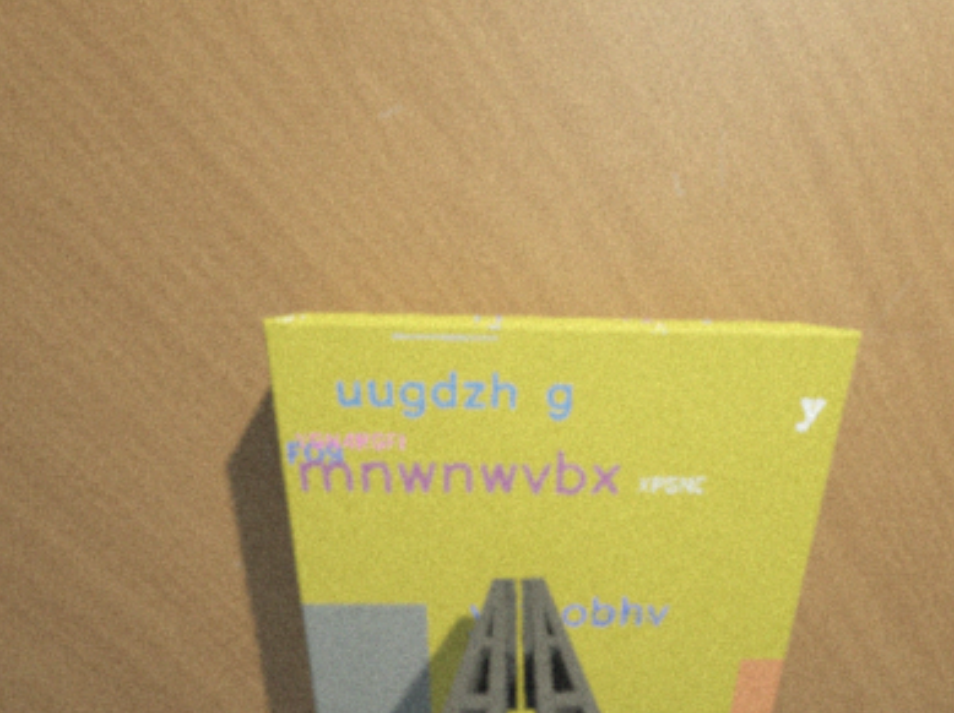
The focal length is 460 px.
Q1. The spot at pixel (351, 650) sideways from the fingers: how far?
(1) left 5 centimeters (2) right 5 centimeters
A1. 1

Q2. What's the planar correction from the current tool axis to the box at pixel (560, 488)?
(1) right 1 centimeter / up 3 centimeters (2) right 1 centimeter / down 3 centimeters
A2. 1

Q3. Compute the distance along the gripper's forward axis from the finger tips to the box. Round it.
A3. 1 centimeter

Q4. Which side would I find the spot at pixel (629, 307) on relative to my fingers, left or right?
(1) left (2) right
A4. 2

